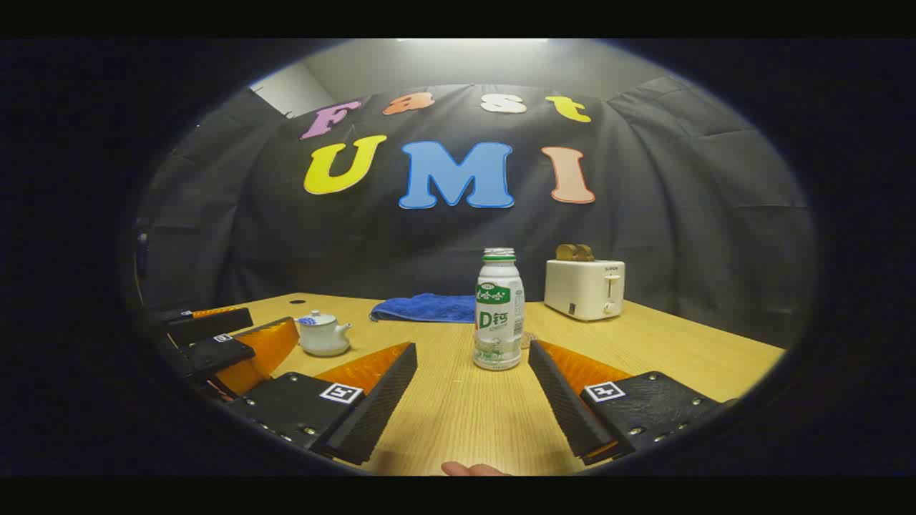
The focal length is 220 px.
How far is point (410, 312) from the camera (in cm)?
48.6
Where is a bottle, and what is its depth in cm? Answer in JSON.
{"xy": [499, 310], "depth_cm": 25.2}
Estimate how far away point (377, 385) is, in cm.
8.5
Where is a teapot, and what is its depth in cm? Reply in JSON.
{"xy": [323, 334], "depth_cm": 25.3}
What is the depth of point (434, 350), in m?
0.322
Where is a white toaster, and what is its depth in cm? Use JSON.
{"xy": [585, 287], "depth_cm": 41.8}
